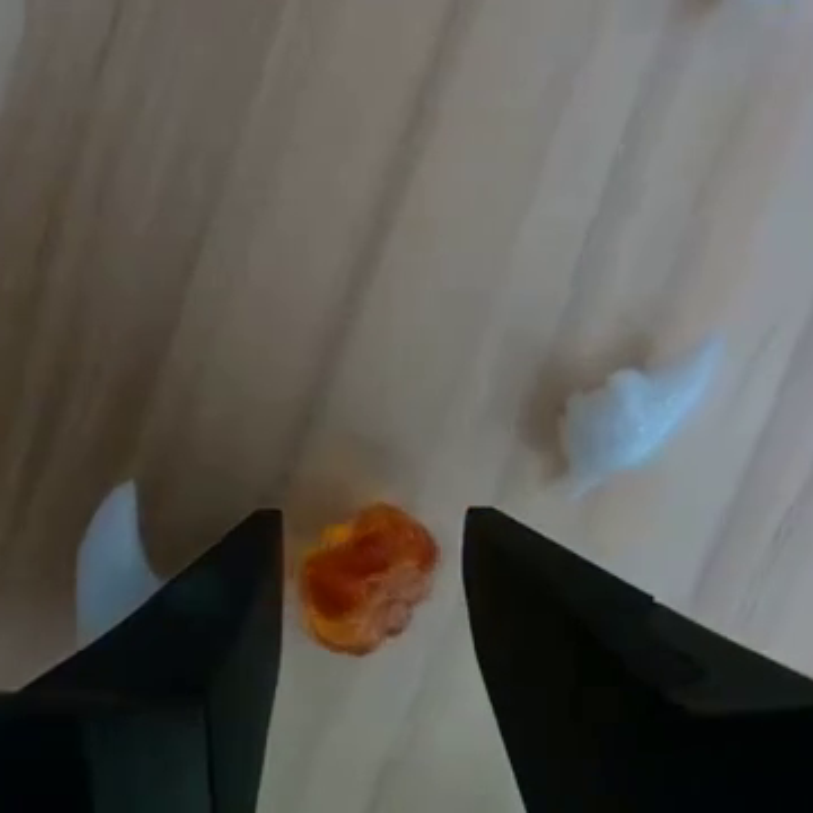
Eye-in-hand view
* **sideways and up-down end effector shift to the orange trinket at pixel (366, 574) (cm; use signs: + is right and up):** -0.1, -0.4
